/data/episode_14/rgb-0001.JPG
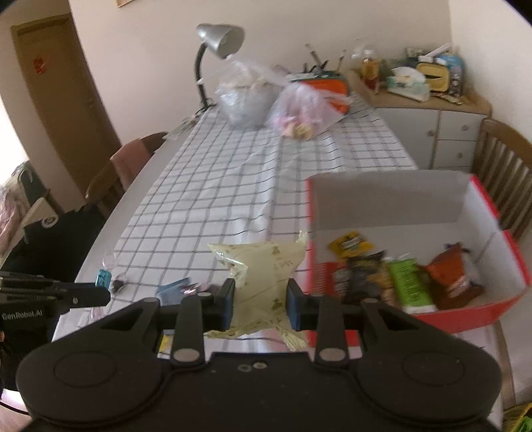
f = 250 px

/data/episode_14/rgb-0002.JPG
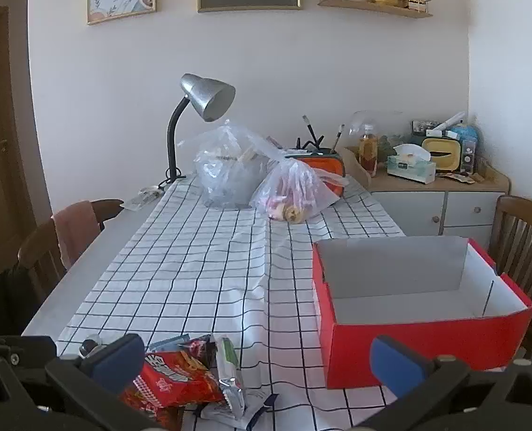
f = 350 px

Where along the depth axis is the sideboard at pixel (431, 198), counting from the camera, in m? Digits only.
1.100
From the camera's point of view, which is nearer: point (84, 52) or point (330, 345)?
point (330, 345)
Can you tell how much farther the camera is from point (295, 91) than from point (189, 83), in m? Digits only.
0.248
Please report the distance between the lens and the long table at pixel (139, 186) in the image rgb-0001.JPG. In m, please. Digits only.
0.668
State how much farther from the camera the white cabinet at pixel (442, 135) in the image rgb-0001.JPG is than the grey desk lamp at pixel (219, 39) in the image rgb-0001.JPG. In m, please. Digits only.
0.122
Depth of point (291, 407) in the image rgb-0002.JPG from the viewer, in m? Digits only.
0.356
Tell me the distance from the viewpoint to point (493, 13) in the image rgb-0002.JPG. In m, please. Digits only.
0.996
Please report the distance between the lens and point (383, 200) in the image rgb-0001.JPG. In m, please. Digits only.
0.351
